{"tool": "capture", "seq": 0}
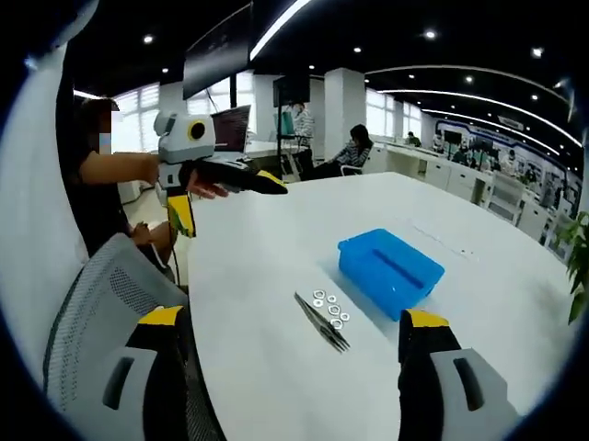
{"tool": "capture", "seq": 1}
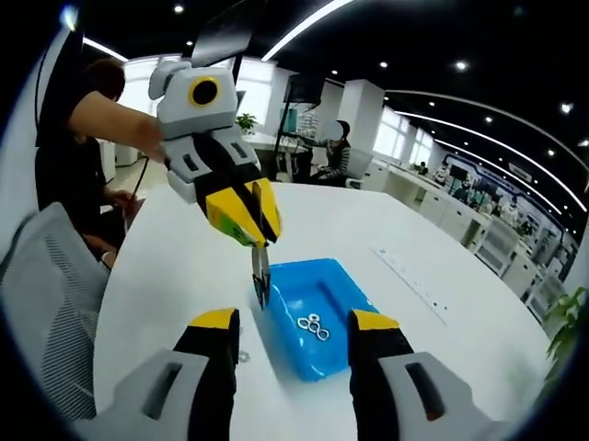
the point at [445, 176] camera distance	385 cm
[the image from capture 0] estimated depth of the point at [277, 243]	43 cm
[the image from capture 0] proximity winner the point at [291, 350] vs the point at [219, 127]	the point at [291, 350]
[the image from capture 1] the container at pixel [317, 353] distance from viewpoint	21 cm
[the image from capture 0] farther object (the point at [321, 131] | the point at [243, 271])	the point at [321, 131]
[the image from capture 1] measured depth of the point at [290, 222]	50 cm
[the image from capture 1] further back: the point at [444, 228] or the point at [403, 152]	the point at [403, 152]
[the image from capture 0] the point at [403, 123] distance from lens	506 cm
